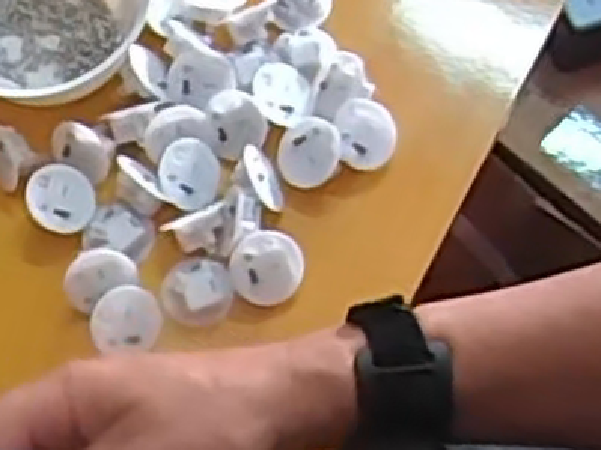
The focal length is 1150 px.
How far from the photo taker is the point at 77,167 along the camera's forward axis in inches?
21.69

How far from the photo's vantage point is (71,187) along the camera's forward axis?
0.541m

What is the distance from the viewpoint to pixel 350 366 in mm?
434

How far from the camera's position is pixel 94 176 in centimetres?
54.9

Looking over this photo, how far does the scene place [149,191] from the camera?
1.745ft

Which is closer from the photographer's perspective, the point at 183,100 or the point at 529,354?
the point at 529,354

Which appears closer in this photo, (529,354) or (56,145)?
(529,354)

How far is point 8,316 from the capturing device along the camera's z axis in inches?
21.10

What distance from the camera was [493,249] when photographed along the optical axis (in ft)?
2.858

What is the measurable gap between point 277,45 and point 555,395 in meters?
0.235

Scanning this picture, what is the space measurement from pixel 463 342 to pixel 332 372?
0.052 meters

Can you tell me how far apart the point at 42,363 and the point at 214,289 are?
0.291 feet

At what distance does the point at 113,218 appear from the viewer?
53.7cm

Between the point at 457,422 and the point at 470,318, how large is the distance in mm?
41

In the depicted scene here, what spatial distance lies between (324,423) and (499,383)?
2.69 inches

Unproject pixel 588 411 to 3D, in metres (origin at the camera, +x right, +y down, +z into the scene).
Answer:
(0.110, 0.071, 0.441)

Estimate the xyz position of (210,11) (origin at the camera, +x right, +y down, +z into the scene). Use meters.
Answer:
(-0.045, -0.107, 0.577)

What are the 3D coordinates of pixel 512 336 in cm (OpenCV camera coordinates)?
(8.0, 4.2, 43.7)

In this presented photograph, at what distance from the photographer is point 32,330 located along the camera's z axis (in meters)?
0.535

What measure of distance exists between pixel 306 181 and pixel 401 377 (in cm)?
13.8
